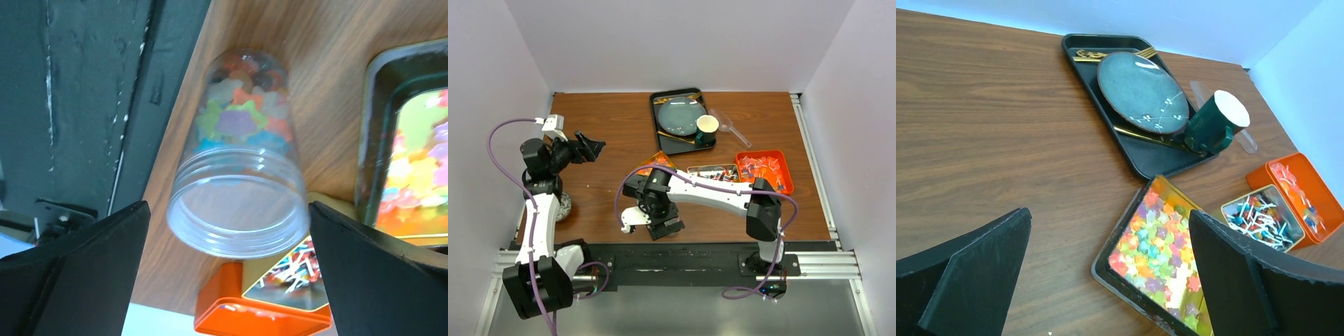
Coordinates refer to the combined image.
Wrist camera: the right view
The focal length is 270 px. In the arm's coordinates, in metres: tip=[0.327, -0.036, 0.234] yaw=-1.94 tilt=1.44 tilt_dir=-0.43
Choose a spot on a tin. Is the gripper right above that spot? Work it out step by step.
Tin: pixel (1160, 253)
Where the gripper would land: (1037, 286)
Gap right in the image: about 0.168 m
Gap up in the image: about 0.056 m
Image right, in the arm's axes = (cos(yaw), sin(yaw)) = (cos(-1.94), sin(-1.94)) = (-0.361, -0.933)
Image up, in the arm's axes = (-sin(yaw), cos(yaw)) = (0.933, -0.361)
Move = gap right * image right + gap up * image up = 0.168 * (-0.361, -0.933) + 0.056 * (0.933, -0.361) = (-0.008, -0.177) m
New position = tip + move = (0.327, -0.036) + (-0.008, -0.177) = (0.319, -0.213) m
Length of the move = sqrt((-0.008)^2 + (-0.177)^2) = 0.177 m
Lined up (within 0.02 m)? 0.177 >= 0.02, so no
